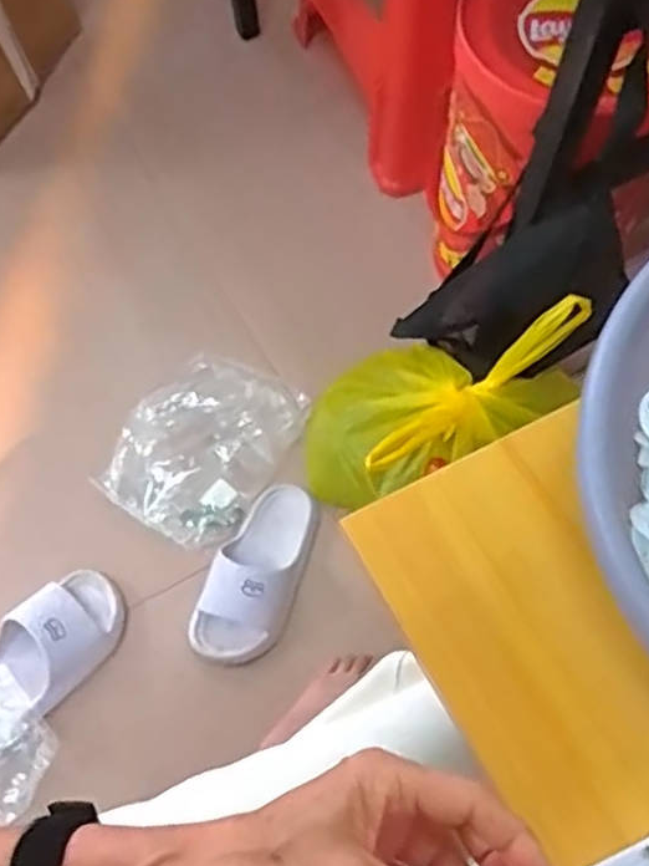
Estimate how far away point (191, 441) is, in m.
0.960
